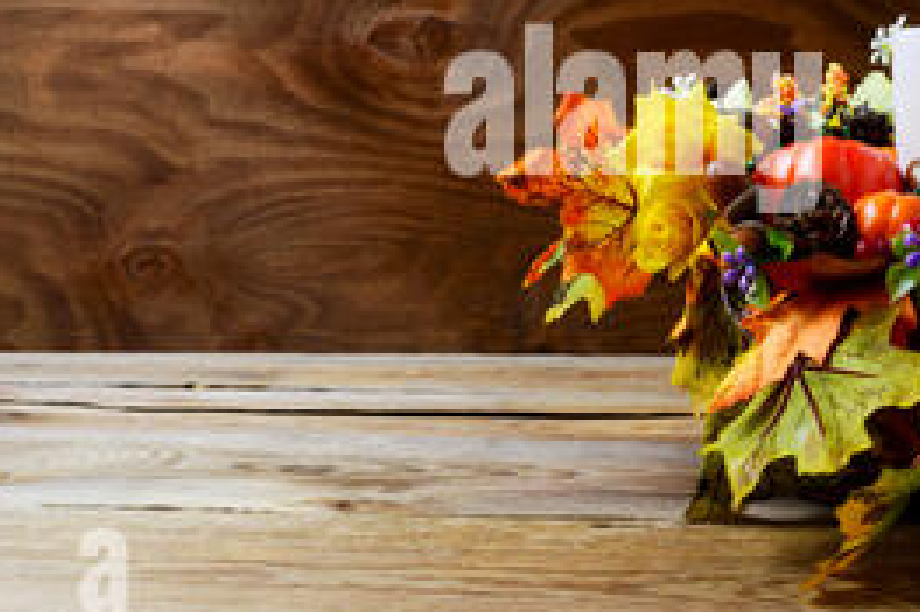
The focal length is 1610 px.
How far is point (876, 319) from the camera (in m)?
0.71
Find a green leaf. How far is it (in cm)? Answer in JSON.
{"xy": [823, 407], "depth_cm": 70.3}
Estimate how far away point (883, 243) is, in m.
0.72
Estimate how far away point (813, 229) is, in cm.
72.6
